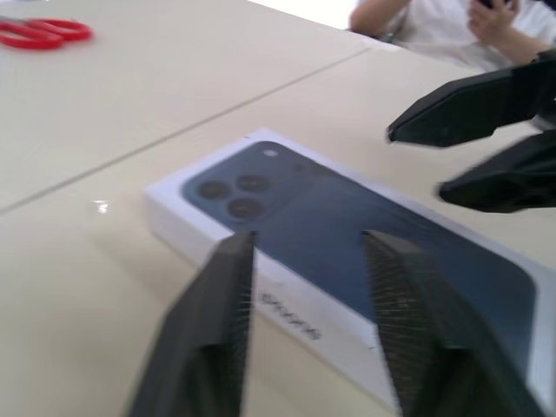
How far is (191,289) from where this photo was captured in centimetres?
7.3

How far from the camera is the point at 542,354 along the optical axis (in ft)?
0.402

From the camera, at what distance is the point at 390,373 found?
0.080 m

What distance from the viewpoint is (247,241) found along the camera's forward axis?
9.7cm

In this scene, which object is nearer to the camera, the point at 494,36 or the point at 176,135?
the point at 176,135

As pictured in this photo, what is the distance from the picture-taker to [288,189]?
18.0 cm

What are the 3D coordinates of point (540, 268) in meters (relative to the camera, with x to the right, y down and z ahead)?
(0.126, 0.028, 0.162)

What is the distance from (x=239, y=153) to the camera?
20.0 centimetres

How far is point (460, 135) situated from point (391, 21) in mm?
899

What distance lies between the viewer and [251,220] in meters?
0.159

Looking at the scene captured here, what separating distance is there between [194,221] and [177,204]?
0.046 ft

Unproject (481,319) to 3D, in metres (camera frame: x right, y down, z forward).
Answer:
(0.039, 0.021, 0.065)

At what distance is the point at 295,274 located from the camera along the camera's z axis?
136 millimetres

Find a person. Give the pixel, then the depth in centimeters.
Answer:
(434,22), 85.8 centimeters

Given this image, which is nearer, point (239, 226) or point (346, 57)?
point (239, 226)

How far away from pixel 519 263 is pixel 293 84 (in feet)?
0.976

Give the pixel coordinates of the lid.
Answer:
[347,234]

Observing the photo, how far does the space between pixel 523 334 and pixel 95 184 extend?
24.3cm

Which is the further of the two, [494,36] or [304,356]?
[494,36]
